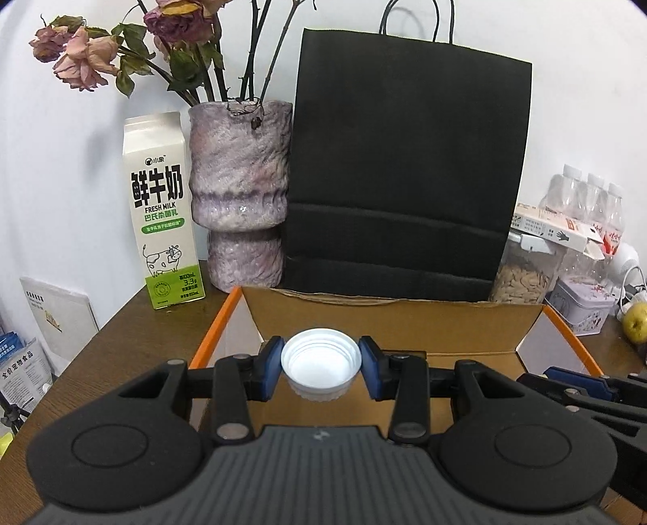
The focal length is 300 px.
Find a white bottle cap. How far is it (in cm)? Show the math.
Location: (320, 363)
Edges: (281, 365), (361, 365)
Apparent size = 361 - 281 = 80 px
Real size ≈ 3.5 cm
Distance from the camera = focal length · real size / apparent size = 300 · 3.5 / 80 = 13.1 cm
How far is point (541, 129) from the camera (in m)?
0.327
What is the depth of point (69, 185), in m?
0.461
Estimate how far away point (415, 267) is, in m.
0.336
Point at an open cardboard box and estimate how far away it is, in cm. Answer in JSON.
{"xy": [395, 323], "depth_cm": 28.0}
